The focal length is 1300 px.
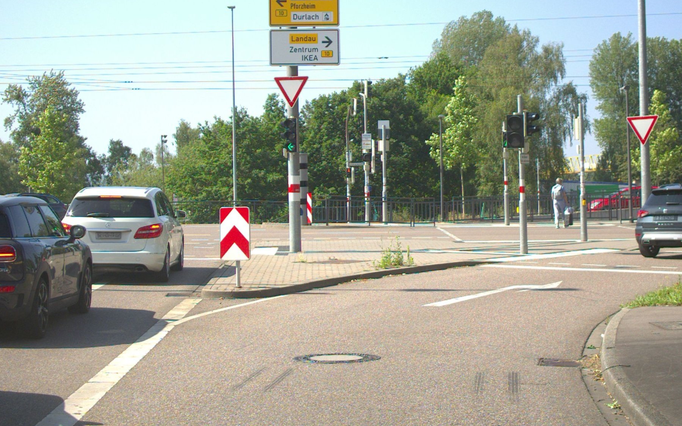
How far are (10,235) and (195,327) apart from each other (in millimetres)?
2549

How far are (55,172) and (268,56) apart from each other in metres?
45.2

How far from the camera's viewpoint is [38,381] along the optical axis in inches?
410

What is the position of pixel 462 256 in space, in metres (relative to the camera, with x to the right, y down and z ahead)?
(2.64, 0.93, 28.32)

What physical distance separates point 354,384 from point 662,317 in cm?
512

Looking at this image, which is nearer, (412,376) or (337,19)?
(412,376)

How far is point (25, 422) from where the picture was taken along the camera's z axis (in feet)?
28.0

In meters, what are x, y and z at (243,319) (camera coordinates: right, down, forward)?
(-1.15, 1.25, 15.30)

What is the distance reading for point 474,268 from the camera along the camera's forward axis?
24.6 meters

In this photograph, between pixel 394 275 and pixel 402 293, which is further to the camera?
pixel 394 275

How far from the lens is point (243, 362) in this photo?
11.5m

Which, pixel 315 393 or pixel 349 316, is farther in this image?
pixel 349 316

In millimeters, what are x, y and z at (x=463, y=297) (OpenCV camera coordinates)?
(1727, 1178, 18379)

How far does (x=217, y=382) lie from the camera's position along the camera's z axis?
405 inches

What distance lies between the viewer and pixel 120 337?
1360 centimetres

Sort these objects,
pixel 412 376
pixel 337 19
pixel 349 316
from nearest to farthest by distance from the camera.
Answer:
pixel 412 376
pixel 349 316
pixel 337 19

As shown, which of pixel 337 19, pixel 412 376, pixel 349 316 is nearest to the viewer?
pixel 412 376

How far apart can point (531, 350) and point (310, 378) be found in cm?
268

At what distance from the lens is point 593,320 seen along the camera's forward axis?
15235 millimetres

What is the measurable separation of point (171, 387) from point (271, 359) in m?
1.94

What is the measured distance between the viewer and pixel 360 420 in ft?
28.4

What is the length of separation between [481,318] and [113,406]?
7.05 m

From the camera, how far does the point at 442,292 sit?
63.3ft
